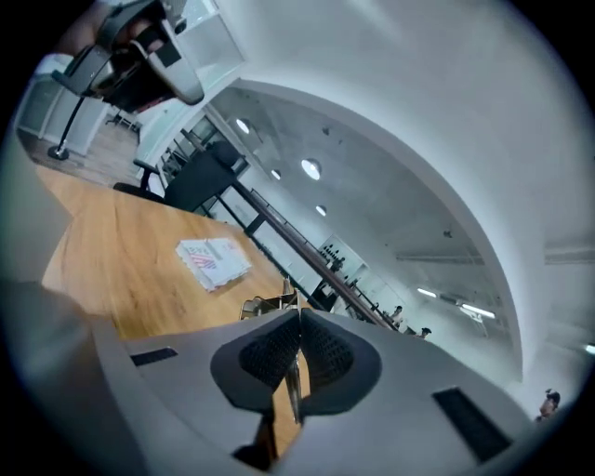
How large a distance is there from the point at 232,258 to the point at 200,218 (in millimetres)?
290

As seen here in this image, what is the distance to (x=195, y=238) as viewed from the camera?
1.476 feet

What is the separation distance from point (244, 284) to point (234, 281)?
0.135ft

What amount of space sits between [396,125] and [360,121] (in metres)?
0.363

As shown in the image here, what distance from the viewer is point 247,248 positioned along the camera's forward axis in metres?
0.800

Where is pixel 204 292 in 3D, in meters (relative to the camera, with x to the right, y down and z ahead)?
(-0.252, 0.136, 0.315)

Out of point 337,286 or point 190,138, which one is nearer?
point 337,286

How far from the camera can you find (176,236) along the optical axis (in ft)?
1.202

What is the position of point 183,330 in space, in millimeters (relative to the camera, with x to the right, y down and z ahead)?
(-226, 174, 199)

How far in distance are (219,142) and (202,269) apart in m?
1.215

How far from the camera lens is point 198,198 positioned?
0.908 m

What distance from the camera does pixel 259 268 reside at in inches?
28.17

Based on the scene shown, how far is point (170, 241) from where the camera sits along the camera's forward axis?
0.334 metres

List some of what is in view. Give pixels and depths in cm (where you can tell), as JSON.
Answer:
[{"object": "booklet", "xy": [215, 260], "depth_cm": 39.8}, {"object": "clip", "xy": [271, 303]}]

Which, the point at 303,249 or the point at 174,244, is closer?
the point at 174,244

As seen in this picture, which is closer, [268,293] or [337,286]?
[268,293]

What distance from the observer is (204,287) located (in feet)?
1.077

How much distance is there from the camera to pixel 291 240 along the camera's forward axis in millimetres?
1011
